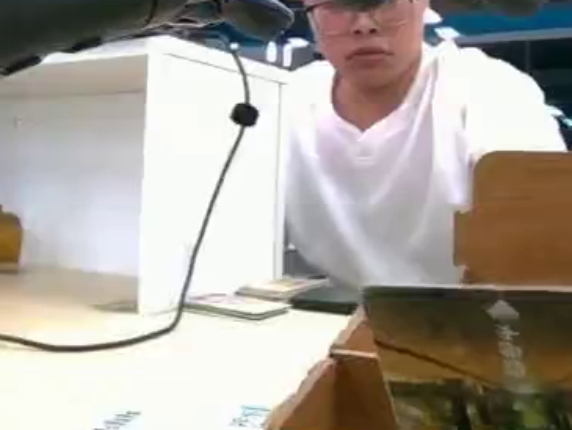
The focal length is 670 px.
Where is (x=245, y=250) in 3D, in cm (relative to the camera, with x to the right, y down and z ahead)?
(-4.0, 3.6, 71.5)

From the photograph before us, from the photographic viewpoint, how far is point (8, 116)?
993 millimetres

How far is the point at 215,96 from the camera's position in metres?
0.66

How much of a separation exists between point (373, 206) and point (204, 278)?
0.34 m

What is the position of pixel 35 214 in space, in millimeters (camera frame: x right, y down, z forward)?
(-340, -3, 974)

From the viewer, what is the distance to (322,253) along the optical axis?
38.92 inches

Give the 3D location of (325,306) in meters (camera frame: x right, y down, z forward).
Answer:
(0.039, 0.086, 0.648)

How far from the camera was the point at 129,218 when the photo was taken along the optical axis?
88.7 cm

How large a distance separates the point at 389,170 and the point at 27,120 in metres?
0.51

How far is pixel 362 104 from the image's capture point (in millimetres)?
927

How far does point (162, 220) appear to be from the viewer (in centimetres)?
62.2

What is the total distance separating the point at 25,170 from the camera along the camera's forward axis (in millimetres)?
981

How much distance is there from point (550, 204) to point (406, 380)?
0.507ft

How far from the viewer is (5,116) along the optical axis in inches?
39.19

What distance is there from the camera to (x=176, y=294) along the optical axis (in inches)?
25.23

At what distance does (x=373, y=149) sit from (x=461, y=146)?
125mm
